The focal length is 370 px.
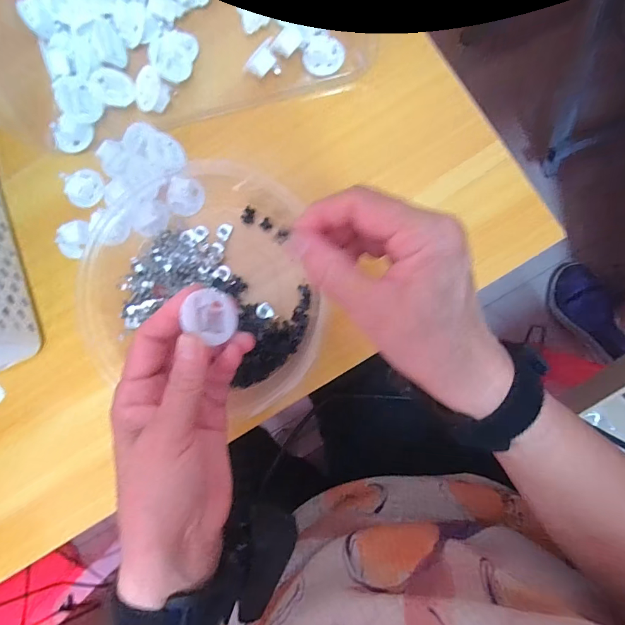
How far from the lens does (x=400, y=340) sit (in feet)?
0.602

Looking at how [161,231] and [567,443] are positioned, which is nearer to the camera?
[567,443]

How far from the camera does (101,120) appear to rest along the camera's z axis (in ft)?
1.044

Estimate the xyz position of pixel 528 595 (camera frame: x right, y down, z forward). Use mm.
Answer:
(132, 174, 229)

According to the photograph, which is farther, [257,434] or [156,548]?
[257,434]

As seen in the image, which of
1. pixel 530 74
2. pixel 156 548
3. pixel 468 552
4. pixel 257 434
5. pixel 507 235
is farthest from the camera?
pixel 530 74

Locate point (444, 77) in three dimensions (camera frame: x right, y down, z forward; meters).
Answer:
(0.109, -0.194, 0.309)

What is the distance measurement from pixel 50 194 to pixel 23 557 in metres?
0.312

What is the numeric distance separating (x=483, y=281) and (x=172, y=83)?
305 millimetres

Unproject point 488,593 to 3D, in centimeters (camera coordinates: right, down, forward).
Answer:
(11.1, 17.6, 23.4)

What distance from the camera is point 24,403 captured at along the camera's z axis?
1.065ft

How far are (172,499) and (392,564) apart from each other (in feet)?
0.549

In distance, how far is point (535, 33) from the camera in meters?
0.701

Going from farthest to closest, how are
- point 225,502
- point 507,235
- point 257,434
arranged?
1. point 257,434
2. point 507,235
3. point 225,502

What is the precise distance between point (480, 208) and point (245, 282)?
0.200 meters

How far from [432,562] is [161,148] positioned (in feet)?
1.218

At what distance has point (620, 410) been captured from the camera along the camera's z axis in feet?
1.579

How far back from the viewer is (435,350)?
7.07 inches

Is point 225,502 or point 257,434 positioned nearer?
point 225,502

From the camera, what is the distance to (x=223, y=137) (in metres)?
0.320

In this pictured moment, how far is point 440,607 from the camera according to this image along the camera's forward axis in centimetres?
20.7

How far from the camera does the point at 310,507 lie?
36.1cm

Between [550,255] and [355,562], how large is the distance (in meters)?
0.757
